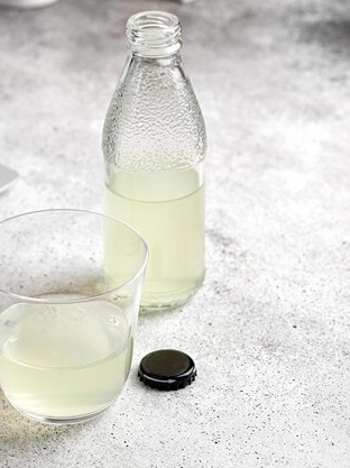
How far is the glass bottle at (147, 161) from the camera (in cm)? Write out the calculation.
Endpoints: (153, 11), (153, 309)
Physical size ~ 16.5 cm
Size in the image = 309 - 11 = 298 px
Focal length ~ 1600 px
Distance from the camera = focal length * physical size / size in the image = 1600 * 16.5 / 298 = 88.6 cm
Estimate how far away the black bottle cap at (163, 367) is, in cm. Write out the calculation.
Endpoints: (137, 370), (196, 371)
Physical size ~ 3.2 cm
Size in the image = sqrt((196 - 137)**2 + (371 - 370)**2) = 59 px
Distance from the camera = focal length * physical size / size in the image = 1600 * 3.2 / 59 = 86.8 cm
